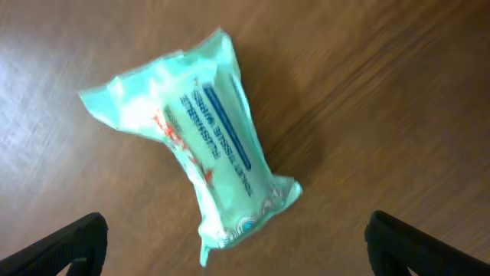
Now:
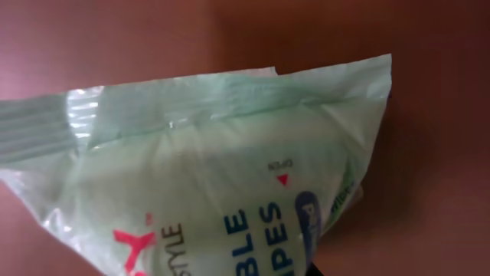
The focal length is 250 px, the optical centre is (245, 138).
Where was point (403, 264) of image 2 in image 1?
[351, 265]
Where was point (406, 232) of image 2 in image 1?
[356, 239]
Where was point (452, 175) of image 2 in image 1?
[383, 205]
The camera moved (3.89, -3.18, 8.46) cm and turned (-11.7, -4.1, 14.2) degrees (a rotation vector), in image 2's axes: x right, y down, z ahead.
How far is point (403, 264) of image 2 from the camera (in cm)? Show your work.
In image 1: (351, 265)
Lens distortion: small
Without the rotation = (351, 265) rotated by (11.7, 4.1, -14.2) degrees = (386, 180)
Shift in y = 180 - 264 = -84 px
Pixels from centre = 180 - 138 = 42 px
Depth = (focal length × move down - pixels from centre × move ahead) / shift = (250 × (-3.18) - 42 × 8.46) / (-84) = (-795 - 355.32) / (-84) = -1150.32 / (-84) = 13.7 cm
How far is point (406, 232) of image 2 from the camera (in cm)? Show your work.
In image 1: (356, 239)
Lens distortion: small
Without the rotation = (356, 239) rotated by (11.7, 4.1, -14.2) degrees = (387, 155)
Shift in y = 155 - 232 = -77 px
Pixels from centre = 155 - 138 = 17 px
Depth = (focal length × move down - pixels from centre × move ahead) / shift = (250 × (-3.18) - 17 × 8.46) / (-77) = (-795 - 143.82) / (-77) = -938.82 / (-77) = 12.2 cm
